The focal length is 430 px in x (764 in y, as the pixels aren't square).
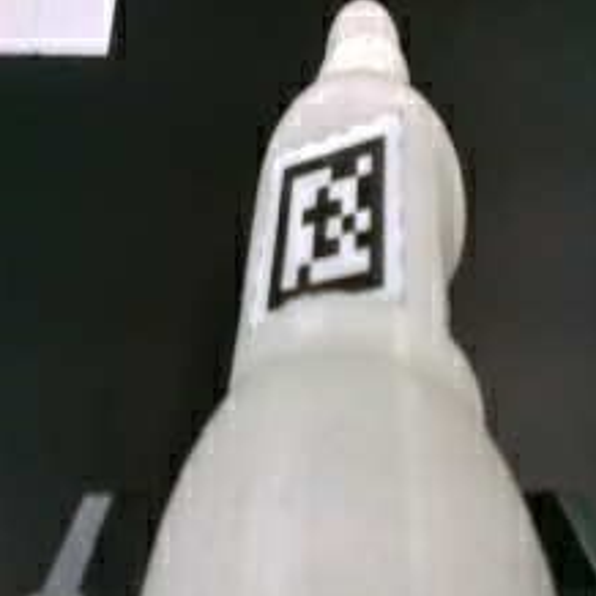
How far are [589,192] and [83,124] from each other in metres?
0.15

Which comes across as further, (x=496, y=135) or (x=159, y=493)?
(x=496, y=135)

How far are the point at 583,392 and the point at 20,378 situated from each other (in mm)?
138

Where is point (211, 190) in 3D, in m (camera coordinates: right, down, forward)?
(-0.024, -0.017, 0.121)

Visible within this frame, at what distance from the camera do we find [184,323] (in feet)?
0.36

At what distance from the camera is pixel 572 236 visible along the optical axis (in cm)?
12.0

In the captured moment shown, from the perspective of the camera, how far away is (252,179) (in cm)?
12.3

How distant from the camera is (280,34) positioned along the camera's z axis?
139mm

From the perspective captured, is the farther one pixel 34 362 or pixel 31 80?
pixel 31 80

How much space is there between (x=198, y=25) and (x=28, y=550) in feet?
0.31

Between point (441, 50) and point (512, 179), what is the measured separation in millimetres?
33

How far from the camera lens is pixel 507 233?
0.393 feet

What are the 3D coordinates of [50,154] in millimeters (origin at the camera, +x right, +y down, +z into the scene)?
(-70, -23, 123)

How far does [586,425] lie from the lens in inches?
4.14

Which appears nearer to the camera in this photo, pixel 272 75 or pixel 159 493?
pixel 159 493

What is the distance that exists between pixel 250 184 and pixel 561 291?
0.283 ft

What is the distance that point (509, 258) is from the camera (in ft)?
0.39

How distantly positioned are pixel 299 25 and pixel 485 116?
0.06 metres

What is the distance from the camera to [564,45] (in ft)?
0.46

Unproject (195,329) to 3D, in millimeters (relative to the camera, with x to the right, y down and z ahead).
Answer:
(-26, 4, 109)

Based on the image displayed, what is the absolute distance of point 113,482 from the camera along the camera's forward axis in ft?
0.32
